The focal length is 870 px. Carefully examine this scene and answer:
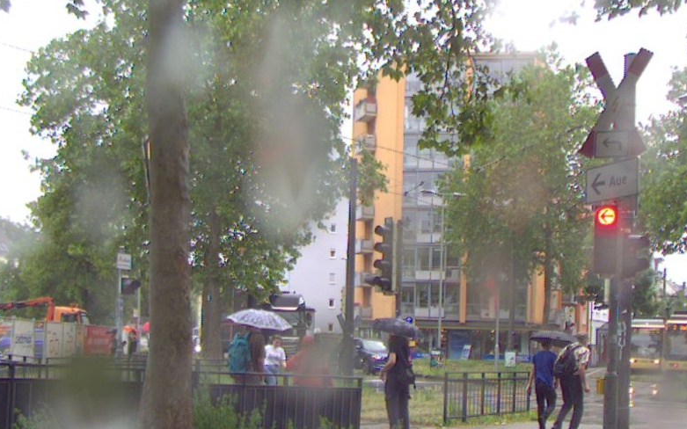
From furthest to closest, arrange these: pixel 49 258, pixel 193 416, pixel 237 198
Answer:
1. pixel 49 258
2. pixel 237 198
3. pixel 193 416

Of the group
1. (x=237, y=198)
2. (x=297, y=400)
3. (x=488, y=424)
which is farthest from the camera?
(x=237, y=198)

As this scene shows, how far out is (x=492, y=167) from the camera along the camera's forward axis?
5118 cm

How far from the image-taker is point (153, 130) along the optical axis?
718cm

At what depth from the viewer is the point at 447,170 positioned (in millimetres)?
57672

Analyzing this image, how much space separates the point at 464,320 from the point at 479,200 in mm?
16535

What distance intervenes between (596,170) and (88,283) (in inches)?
1865

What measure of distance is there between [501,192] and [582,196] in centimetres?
4691

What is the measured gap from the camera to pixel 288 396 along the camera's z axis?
1019 centimetres

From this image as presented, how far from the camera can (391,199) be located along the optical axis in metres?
68.4

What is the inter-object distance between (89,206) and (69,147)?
2833 mm

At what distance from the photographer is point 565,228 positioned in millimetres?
11225

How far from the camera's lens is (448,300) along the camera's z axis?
67.5 meters

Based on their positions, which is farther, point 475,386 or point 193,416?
point 475,386

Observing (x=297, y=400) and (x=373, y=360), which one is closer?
(x=297, y=400)

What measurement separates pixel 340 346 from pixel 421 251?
4237 cm

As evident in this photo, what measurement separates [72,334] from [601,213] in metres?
29.9

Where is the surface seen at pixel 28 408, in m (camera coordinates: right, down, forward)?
(-2.88, 1.68, 7.57)

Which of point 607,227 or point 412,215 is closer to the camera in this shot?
point 607,227

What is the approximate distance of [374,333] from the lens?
517 inches

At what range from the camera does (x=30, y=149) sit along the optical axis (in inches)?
1041

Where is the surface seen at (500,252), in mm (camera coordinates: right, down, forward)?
(9954, 2409, 56466)

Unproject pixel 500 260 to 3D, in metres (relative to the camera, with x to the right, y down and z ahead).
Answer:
(9.96, 2.94, 56.61)
